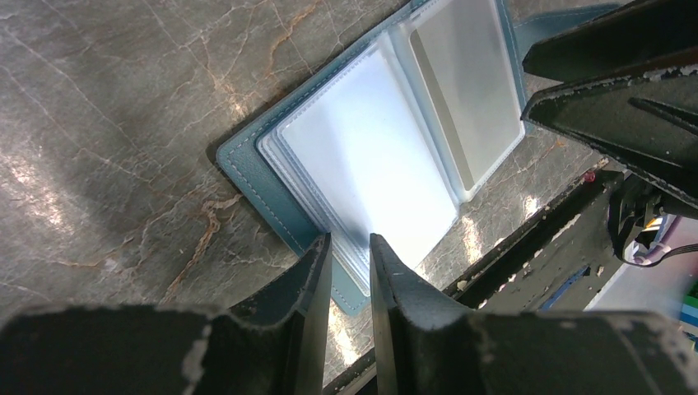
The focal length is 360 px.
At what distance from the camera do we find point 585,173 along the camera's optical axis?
0.940ft

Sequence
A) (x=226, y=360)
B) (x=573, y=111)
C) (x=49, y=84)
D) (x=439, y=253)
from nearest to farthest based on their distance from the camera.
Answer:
1. (x=226, y=360)
2. (x=49, y=84)
3. (x=573, y=111)
4. (x=439, y=253)

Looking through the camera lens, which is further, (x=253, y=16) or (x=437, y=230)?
(x=437, y=230)

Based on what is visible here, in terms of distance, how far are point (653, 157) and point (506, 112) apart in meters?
0.07

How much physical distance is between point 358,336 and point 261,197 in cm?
9.5

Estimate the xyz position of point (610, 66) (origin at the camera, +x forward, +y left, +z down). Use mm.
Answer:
(159, -115, -60)

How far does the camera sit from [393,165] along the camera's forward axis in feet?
0.51

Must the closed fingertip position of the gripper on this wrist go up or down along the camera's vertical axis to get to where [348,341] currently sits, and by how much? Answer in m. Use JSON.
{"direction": "down", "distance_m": 0.054}

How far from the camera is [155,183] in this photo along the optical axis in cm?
11.3

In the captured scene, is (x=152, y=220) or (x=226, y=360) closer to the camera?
(x=226, y=360)

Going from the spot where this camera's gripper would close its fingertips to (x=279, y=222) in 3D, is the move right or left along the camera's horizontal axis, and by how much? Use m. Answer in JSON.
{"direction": "left", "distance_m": 0.027}

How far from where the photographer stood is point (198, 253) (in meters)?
0.13

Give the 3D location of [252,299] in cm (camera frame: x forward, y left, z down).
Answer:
(8.3, 2.4, 2.3)

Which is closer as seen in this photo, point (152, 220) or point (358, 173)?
point (152, 220)

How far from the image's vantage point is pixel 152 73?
106 millimetres

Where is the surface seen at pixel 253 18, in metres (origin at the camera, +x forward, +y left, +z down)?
(0.118, 0.034, -0.060)

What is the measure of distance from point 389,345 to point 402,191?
100mm

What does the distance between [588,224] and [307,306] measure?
0.31 metres

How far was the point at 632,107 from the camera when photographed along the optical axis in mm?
130

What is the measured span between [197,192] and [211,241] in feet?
0.06

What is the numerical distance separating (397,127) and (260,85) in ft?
0.19

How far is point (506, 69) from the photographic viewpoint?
0.18 metres

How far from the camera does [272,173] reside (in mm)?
130

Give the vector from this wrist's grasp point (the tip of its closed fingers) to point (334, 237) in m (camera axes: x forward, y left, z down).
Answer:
(0.001, 0.006, -0.002)

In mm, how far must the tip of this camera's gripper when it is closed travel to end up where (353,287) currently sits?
29

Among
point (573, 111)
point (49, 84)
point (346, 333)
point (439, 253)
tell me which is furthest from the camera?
point (439, 253)

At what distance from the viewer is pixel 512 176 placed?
225mm
